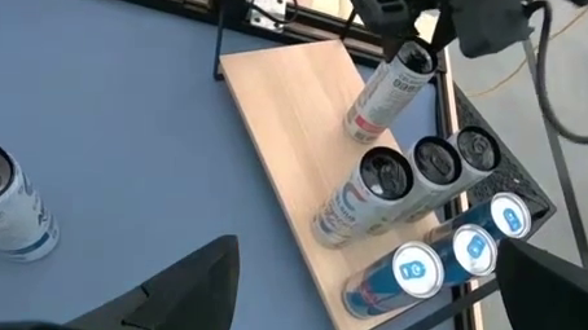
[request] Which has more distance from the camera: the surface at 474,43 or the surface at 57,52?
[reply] surface at 57,52
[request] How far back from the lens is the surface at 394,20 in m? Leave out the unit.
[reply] 0.369
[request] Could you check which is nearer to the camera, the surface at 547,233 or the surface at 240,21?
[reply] surface at 240,21
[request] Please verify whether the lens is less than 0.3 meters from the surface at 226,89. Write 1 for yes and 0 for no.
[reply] 0
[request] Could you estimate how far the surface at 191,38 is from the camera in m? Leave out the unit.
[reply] 0.636
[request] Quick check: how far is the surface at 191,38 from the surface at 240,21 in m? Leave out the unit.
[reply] 0.078
